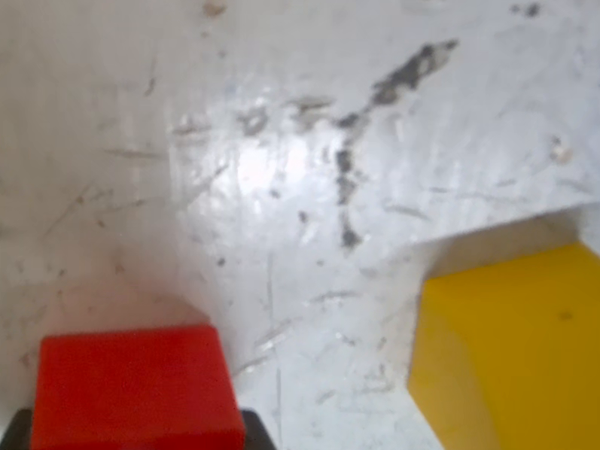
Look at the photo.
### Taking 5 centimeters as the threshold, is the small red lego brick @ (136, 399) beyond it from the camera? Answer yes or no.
Yes.

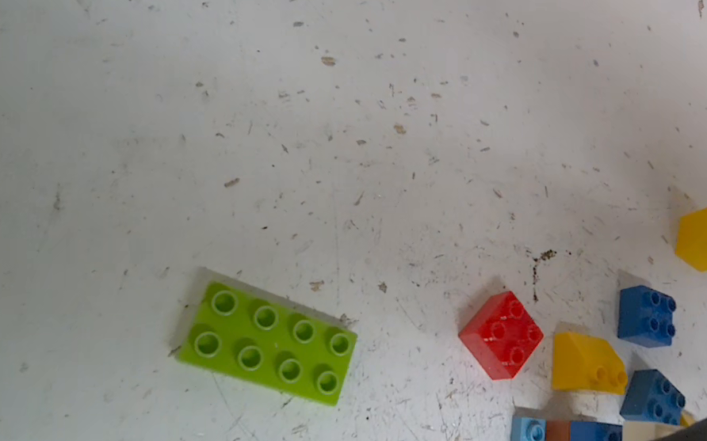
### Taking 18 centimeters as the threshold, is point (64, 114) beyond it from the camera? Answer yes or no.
Yes.

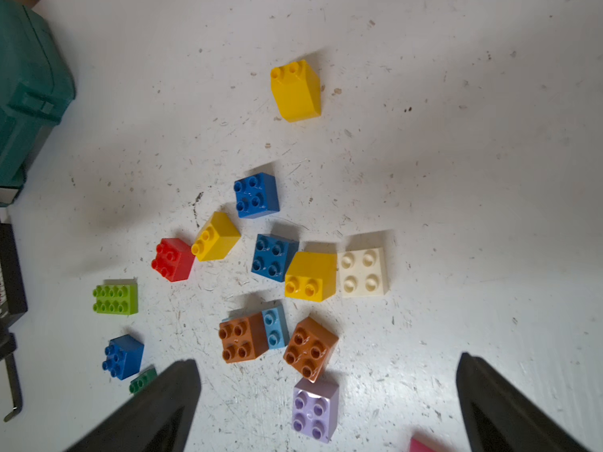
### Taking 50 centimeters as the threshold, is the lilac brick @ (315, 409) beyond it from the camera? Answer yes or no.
No.

